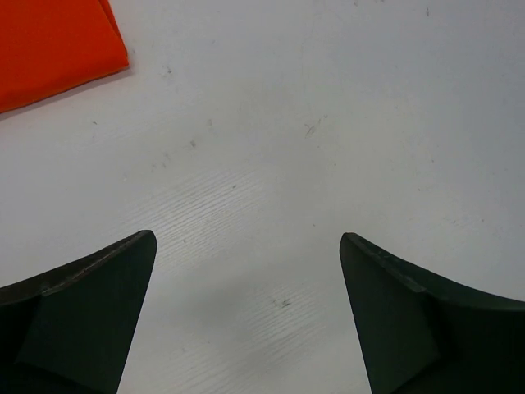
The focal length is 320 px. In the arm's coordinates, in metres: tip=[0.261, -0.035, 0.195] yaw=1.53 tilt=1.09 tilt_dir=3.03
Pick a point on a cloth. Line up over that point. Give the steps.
Cloth: pixel (59, 44)
Spot straight below the gripper: (232, 253)
Gap right in the picture ≈ -0.172 m
Gap up in the picture ≈ 0.196 m
Picture right, in the arm's axes = (cos(yaw), sin(yaw)) = (cos(1.53), sin(1.53)) = (0.041, 0.999)
Picture up, in the arm's axes = (-sin(yaw), cos(yaw)) = (-0.999, 0.041)
Move = gap right × picture right + gap up × picture up = -0.172 × (0.041, 0.999) + 0.196 × (-0.999, 0.041) = (-0.203, -0.164) m
Goal = tip + move = (0.261, -0.035) + (-0.203, -0.164) = (0.058, -0.199) m
Length of the move = √((-0.203)² + (-0.164)²) = 0.261 m
Already lined up (within 0.02 m)? 0.261 ≥ 0.02, so no
